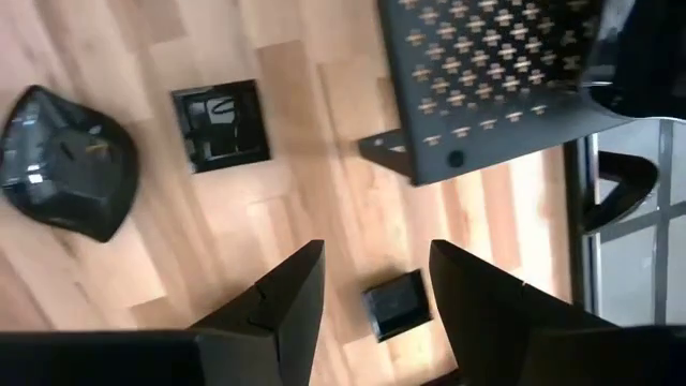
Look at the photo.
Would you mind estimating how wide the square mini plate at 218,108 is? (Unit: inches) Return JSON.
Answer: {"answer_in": 2.4}
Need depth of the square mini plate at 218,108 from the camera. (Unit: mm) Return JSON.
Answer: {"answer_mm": 261}
